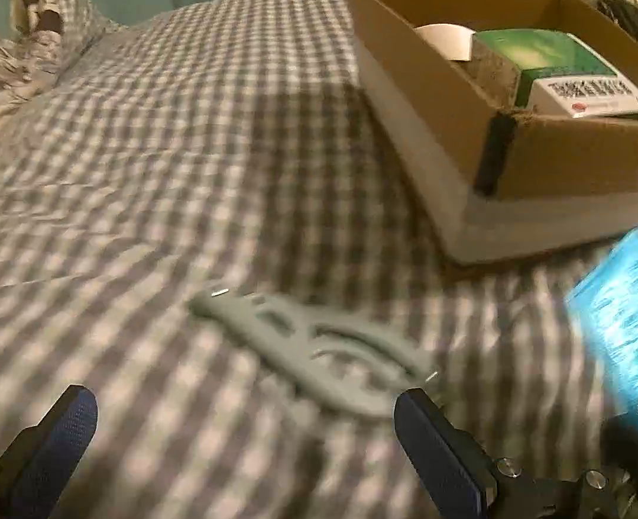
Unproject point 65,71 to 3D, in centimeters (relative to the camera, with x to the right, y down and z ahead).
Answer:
(-32.6, -27.0, 35.9)

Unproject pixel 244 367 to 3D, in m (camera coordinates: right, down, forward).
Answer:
(-0.030, 0.045, 0.145)

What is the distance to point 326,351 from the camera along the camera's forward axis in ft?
0.55

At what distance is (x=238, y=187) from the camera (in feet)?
0.74

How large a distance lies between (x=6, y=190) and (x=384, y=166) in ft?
0.88

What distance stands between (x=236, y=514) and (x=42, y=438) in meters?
0.08

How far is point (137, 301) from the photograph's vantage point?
0.461 ft

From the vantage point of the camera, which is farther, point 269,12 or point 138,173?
point 269,12

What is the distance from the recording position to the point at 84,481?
0.261 feet

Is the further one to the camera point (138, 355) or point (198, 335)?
point (198, 335)

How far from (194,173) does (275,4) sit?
14.01 inches

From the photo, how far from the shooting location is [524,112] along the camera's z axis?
0.10 meters

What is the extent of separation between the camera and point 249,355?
0.497 feet

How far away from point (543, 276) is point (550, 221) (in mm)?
50

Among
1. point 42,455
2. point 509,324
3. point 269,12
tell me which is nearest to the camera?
point 42,455

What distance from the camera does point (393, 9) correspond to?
21.8cm

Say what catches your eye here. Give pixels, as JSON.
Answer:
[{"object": "box", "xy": [555, 166]}]

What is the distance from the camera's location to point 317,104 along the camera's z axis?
0.27 metres
